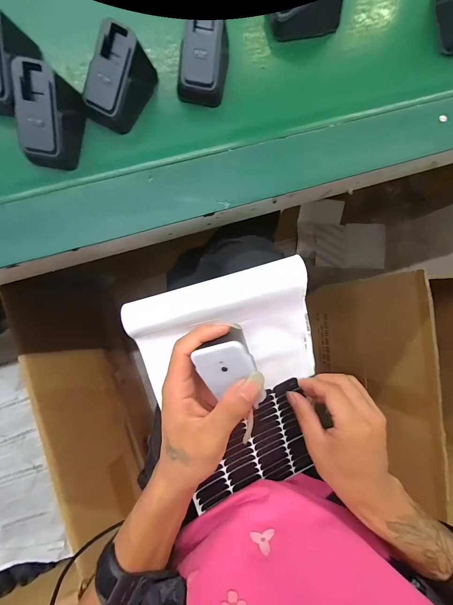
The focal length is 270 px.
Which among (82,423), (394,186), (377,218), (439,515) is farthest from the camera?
(377,218)

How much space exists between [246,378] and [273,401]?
0.123 meters

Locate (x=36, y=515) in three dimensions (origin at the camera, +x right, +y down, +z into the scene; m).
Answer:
(-0.385, 0.431, 0.540)

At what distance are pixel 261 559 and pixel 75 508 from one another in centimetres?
44.6

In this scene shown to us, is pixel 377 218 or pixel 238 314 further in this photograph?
pixel 377 218

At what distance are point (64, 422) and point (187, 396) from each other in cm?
47.9

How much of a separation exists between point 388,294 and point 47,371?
70.5 centimetres

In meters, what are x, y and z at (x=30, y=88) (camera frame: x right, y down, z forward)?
(-0.151, -0.165, 0.205)

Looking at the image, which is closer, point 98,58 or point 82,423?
point 98,58

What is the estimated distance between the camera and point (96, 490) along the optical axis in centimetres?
55.2

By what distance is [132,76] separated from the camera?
21.7 cm

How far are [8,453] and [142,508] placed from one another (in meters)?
0.505

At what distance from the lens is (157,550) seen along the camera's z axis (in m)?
0.233

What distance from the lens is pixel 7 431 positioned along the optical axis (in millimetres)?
539

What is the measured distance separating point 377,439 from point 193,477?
0.553 feet

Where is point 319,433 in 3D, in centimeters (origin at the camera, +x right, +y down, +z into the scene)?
(9.4, 13.3, 27.1)

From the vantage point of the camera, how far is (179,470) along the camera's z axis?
209 mm

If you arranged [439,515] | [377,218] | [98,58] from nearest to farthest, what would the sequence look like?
[98,58] < [439,515] < [377,218]

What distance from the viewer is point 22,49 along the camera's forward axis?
0.220m

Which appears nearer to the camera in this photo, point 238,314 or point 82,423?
point 238,314

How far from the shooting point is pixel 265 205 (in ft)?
0.872

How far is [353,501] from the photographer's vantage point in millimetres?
254

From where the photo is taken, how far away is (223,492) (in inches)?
12.03
